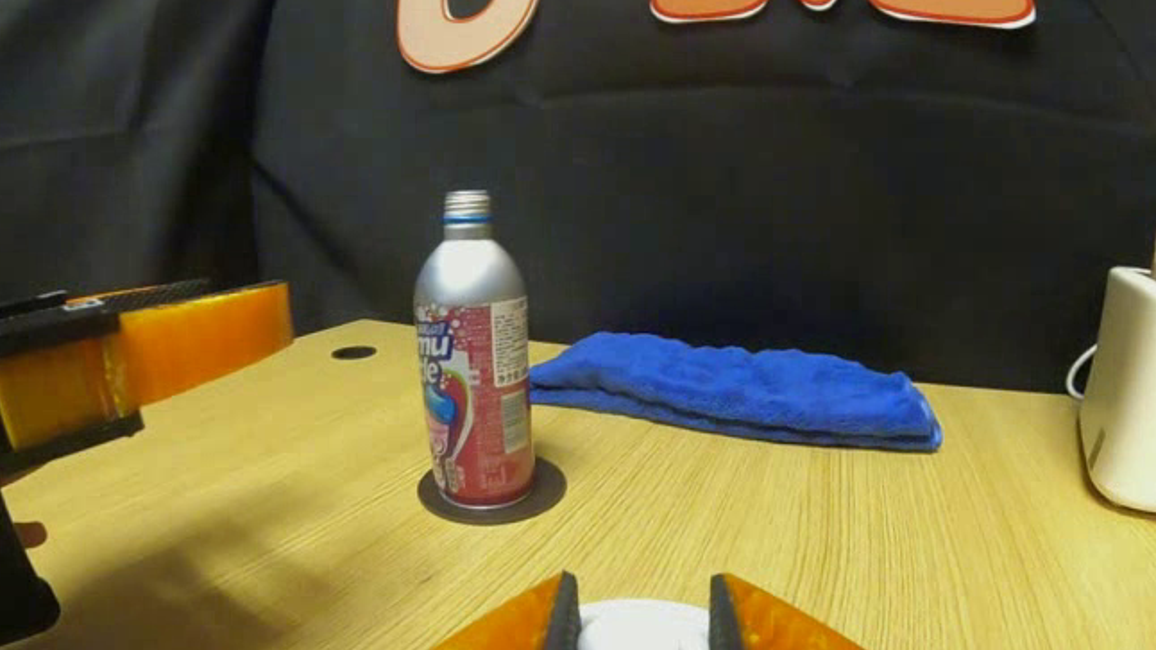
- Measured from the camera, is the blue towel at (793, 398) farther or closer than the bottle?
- farther
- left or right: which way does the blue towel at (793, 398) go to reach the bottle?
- left
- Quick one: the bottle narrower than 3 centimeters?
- no
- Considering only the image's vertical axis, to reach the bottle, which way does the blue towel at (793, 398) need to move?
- up
